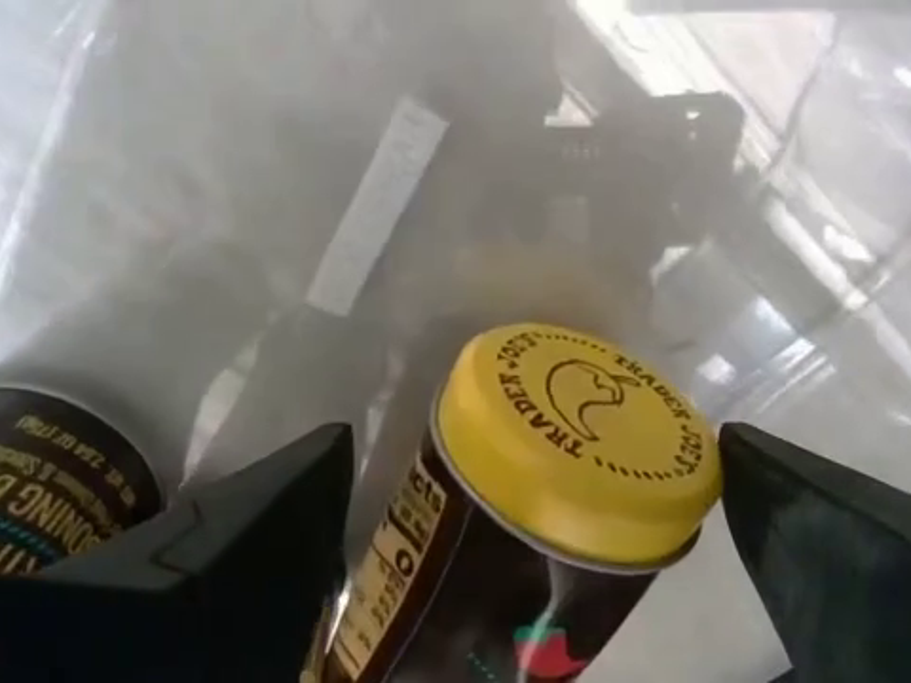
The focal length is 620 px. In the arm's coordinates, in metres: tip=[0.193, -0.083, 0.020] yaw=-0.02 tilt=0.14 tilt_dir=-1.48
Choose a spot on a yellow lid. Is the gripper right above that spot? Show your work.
Yellow lid: at (577, 446)
Where the gripper would land: (543, 454)
Offset right in the picture ≈ 0.003 m
Offset up in the picture ≈ 0.013 m
Picture right, in the arm's axes = (cos(yaw), sin(yaw)) = (cos(-0.02), sin(-0.02)) = (1.000, -0.020)
Picture up, in the arm's axes = (-sin(yaw), cos(yaw)) = (0.020, 1.000)
Move = offset right * picture right + offset up * picture up = 0.003 * (1.000, -0.020) + 0.013 * (0.020, 1.000) = (0.003, 0.013) m
New position = tip + move = (0.193, -0.083) + (0.003, 0.013) = (0.196, -0.070) m
Length of the move = sqrt(0.003^2 + 0.013^2) = 0.013 m
Lined up (within 0.02 m)? 0.013 < 0.02, so yes
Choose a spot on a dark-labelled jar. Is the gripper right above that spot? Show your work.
Dark-labelled jar: at (8, 494)
Where the gripper would land: (543, 454)
Offset right in the picture ≈ -0.101 m
Offset up in the picture ≈ -0.010 m
Picture right, in the arm's axes = (cos(yaw), sin(yaw)) = (cos(-0.02), sin(-0.02)) = (1.000, -0.020)
Picture up, in the arm's axes = (-sin(yaw), cos(yaw)) = (0.020, 1.000)
Move = offset right * picture right + offset up * picture up = -0.101 * (1.000, -0.020) + (-0.010) * (0.020, 1.000) = (-0.101, -0.008) m
New position = tip + move = (0.193, -0.083) + (-0.101, -0.008) = (0.092, -0.091) m
Length of the move = sqrt((-0.101)^2 + (-0.008)^2) = 0.101 m
Lined up (within 0.02 m)? 0.101 >= 0.02, so no
